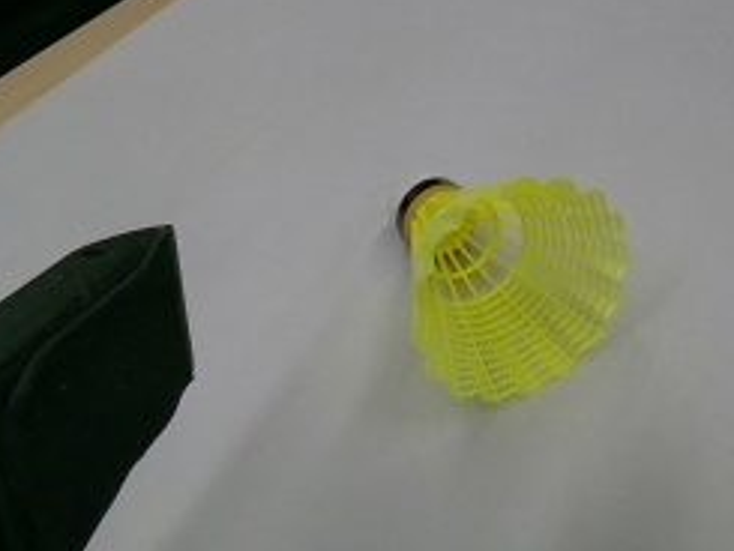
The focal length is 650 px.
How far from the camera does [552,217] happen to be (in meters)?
0.183

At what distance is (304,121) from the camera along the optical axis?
0.299 m

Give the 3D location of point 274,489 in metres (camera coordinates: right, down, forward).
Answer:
(-0.024, 0.057, 0.183)

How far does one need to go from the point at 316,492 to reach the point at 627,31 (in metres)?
0.254

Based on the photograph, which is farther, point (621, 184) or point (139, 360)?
point (621, 184)

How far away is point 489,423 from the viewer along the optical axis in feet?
0.589

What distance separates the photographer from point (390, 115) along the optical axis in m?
0.289

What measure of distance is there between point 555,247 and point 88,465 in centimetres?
14.7

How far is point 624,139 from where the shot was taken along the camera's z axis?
0.805 ft

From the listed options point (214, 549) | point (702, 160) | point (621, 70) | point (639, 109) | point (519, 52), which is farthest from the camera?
point (519, 52)

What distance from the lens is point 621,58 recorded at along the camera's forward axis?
28.2 cm

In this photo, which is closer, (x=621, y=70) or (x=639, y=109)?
(x=639, y=109)

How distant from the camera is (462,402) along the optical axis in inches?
7.30

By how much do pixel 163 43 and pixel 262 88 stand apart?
0.092 metres

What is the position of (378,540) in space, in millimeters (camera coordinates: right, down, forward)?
(4, 66, 166)

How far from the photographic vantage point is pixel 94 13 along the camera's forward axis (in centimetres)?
105.5

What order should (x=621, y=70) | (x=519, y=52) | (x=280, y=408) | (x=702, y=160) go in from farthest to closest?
(x=519, y=52) > (x=621, y=70) > (x=702, y=160) > (x=280, y=408)

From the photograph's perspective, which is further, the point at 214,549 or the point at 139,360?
the point at 214,549

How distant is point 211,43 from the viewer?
1.211 ft

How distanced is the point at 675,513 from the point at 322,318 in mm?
120

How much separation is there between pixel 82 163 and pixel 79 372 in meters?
0.264

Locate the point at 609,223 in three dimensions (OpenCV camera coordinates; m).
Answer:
(0.066, -0.014, 0.170)

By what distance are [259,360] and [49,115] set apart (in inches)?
8.42
